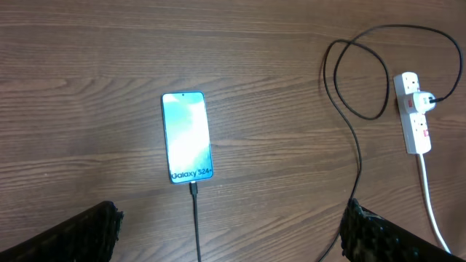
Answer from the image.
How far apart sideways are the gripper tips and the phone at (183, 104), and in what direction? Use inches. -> 3.4 in to the left
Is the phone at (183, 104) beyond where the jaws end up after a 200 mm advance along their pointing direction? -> yes
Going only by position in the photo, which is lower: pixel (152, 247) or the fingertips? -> pixel (152, 247)
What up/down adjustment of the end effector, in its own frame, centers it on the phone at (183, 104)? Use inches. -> 2.7 in down
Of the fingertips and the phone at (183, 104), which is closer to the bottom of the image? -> the fingertips
